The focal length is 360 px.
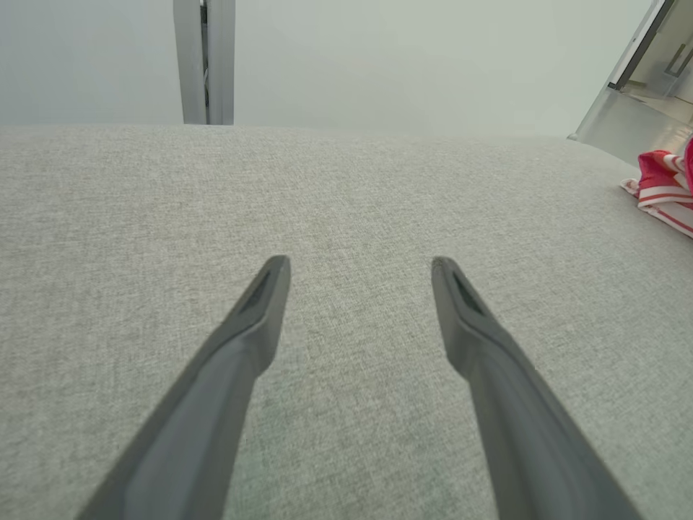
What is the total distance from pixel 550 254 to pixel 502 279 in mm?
55

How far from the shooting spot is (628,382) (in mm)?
162

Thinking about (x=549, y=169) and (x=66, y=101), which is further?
(x=66, y=101)

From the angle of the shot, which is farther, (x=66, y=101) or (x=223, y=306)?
(x=66, y=101)

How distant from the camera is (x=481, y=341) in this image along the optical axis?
0.242 feet

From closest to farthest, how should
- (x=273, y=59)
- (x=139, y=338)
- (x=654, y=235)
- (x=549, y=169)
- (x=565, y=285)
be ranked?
(x=139, y=338) → (x=565, y=285) → (x=654, y=235) → (x=549, y=169) → (x=273, y=59)

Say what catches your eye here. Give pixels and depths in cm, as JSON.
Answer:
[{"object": "wall post", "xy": [221, 63], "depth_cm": 50.5}]

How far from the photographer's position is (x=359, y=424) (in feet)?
0.401

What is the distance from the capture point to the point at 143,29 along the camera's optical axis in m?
0.436

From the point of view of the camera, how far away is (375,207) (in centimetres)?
22.0

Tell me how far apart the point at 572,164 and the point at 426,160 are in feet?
0.673

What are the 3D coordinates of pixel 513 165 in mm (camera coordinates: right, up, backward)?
(163, 92, -337)

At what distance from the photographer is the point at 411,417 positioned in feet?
0.419

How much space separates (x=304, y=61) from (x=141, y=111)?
10.20 inches

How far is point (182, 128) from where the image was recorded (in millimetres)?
269

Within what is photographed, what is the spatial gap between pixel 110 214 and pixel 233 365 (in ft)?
0.468

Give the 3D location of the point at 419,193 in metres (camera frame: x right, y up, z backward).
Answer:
(0.051, 0.046, -0.244)

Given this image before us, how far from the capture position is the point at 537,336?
16.9cm
